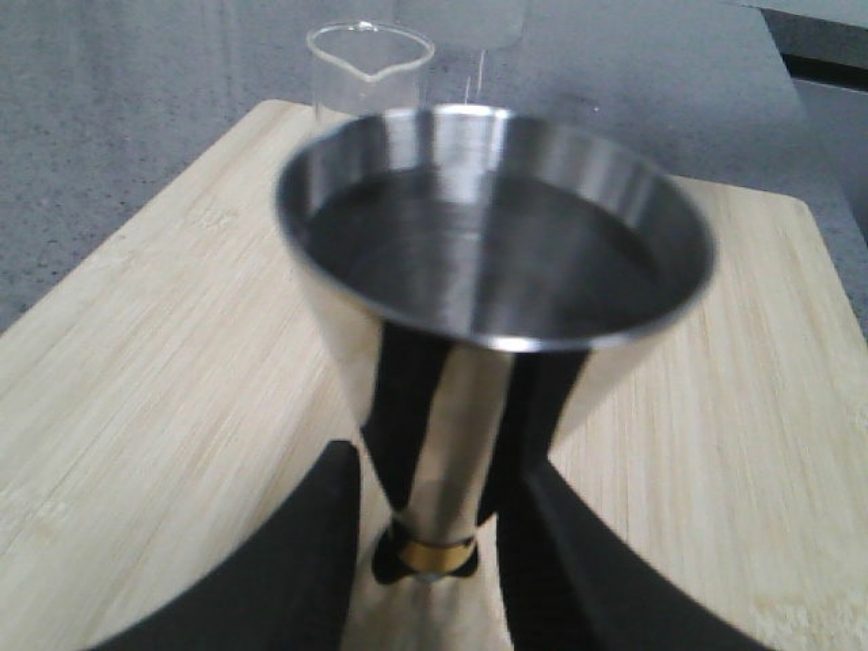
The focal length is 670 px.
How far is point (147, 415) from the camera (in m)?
0.186
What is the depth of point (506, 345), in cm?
5.9
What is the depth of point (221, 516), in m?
0.165
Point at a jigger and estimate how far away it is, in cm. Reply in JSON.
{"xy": [495, 261], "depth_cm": 9.8}
